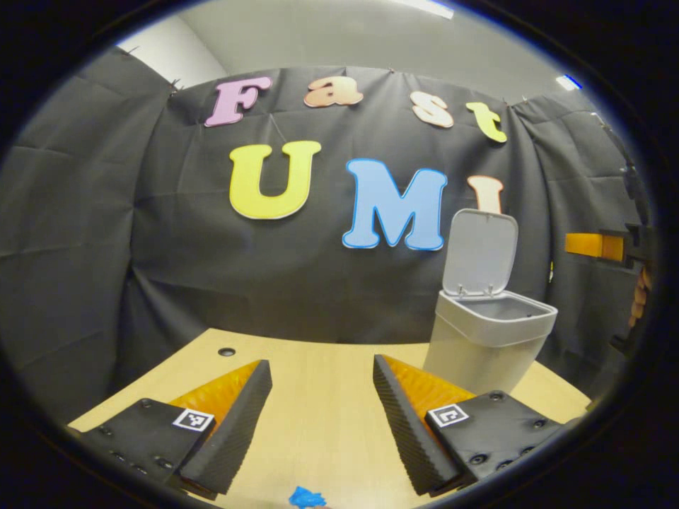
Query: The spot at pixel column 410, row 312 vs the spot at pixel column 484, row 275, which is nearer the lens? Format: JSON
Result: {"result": "spot at pixel column 484, row 275"}
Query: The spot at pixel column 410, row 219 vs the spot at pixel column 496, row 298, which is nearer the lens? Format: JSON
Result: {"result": "spot at pixel column 496, row 298"}
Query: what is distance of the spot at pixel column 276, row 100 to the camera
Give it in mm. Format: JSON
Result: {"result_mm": 673}
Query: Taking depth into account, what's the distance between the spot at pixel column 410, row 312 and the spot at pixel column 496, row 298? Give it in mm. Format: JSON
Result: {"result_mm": 348}
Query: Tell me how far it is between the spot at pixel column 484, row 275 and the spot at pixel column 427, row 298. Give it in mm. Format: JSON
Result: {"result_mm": 317}
